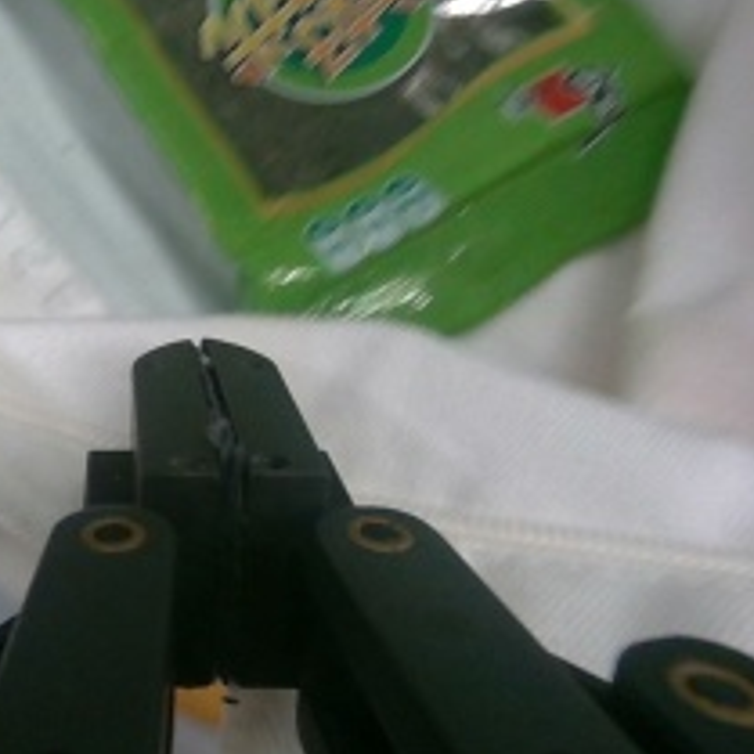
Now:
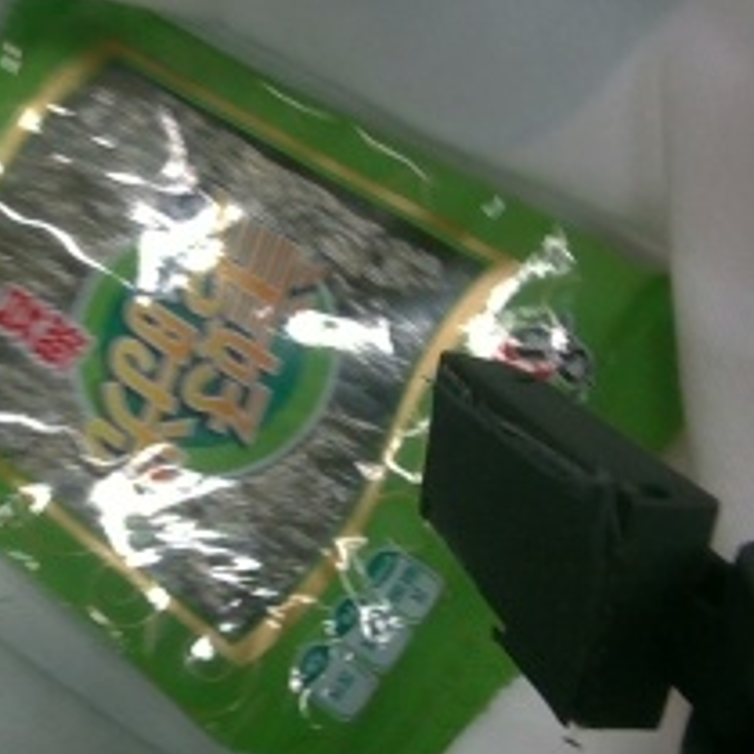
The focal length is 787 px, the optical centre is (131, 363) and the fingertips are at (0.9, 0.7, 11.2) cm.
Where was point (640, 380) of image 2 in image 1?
[644, 142]
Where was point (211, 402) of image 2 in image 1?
[310, 42]
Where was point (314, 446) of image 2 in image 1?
[380, 100]
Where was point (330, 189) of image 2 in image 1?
out of view
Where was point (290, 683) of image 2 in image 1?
[298, 237]
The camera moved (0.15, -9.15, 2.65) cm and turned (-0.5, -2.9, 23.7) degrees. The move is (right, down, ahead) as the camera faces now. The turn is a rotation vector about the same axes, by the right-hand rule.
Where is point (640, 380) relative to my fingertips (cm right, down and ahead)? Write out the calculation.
In image 1: (644, 142)
Lens distortion: small
With the camera's turn undone = (644, 142) rotated by (0.5, 2.9, -23.7) degrees = (563, -75)
Parallax in y = -75 − 380 = -455 px
Pixels from centre = -75 − 363 = -438 px
Depth = (focal length × move down − pixels from centre × move ahead) ÷ parallax = (787 × (-9.15) − (-438) × 2.65) ÷ (-455) = (-7201.05 − (-1160.7)) ÷ (-455) = -6040.35 ÷ (-455) = 13.3 cm
Right of the camera = (x − centre x) × depth ÷ focal length = (640 − 131) × 13.3 ÷ 787 = 8.6 cm
Down from the camera = (y − centre y) × depth ÷ focal length = (380 − 363) × 13.3 ÷ 787 = 0.3 cm
From the fingertips = (right, down, depth) − fingertips = (8.6, 0.3, 13.3) − (0.9, 0.7, 11.2) = (7.7, -0.4, 2.1) cm
Between the fingers? no
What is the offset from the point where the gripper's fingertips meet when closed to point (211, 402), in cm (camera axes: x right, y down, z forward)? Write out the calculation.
In image 1: (310, 42)
Lens distortion: small
With the camera's turn undone = (310, 42) rotated by (0.5, 2.9, -23.7) degrees = (204, -22)
Parallax in y = -22 − 402 = -424 px
Pixels from centre = -22 − 363 = -385 px
Depth = (focal length × move down − pixels from centre × move ahead) ÷ parallax = (787 × (-9.15) − (-385) × 2.65) ÷ (-424) = (-7201.05 − (-1020.25)) ÷ (-424) = -6180.8 ÷ (-424) = 14.6 cm
Right of the camera = (x − centre x) × depth ÷ focal length = (211 − 131) × 14.6 ÷ 787 = 1.5 cm
Down from the camera = (y − centre y) × depth ÷ focal length = (402 − 363) × 14.6 ÷ 787 = 0.7 cm
From the fingertips = (right, down, depth) − fingertips = (1.5, 0.7, 14.6) − (0.9, 0.7, 11.2) = (0.6, 0.0, 3.4) cm
Between the fingers? no
